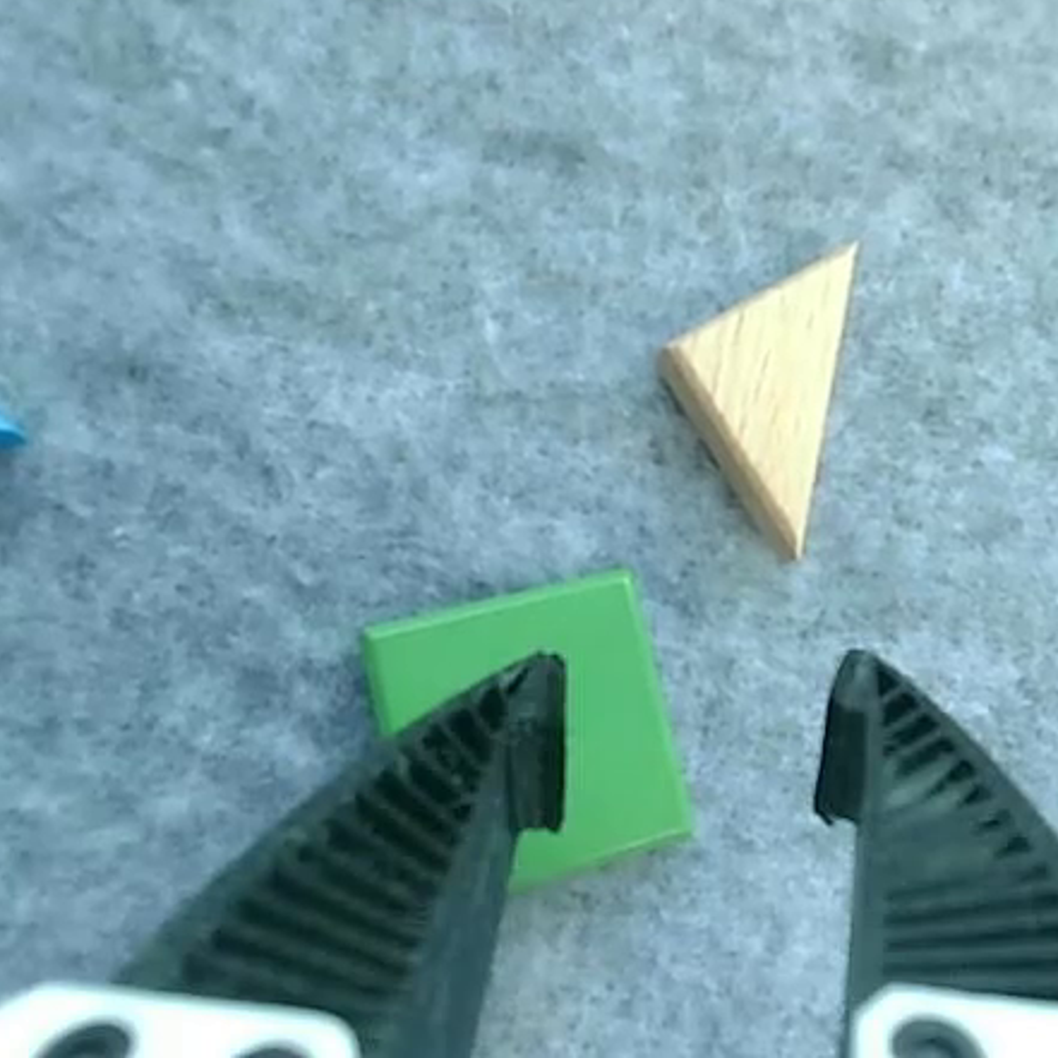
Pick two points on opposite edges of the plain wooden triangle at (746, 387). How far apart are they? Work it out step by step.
Physical size ≈ 2.3 cm
Opposite edges: (663, 372), (828, 403)
Apparent size = √((828 − 663)² + (403 − 372)²) = 168 px
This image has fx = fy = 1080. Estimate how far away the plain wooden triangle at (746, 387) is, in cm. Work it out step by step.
Depth = focal length × physical size ÷ apparent size = 1080 × 2.3 ÷ 168 = 14.8 cm
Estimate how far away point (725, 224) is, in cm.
16.4
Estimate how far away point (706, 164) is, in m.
0.17
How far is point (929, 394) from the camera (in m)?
0.17
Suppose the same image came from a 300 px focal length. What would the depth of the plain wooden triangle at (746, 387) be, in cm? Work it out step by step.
Depth = focal length × physical size ÷ apparent size = 300 × 2.3 ÷ 168 = 4.1 cm
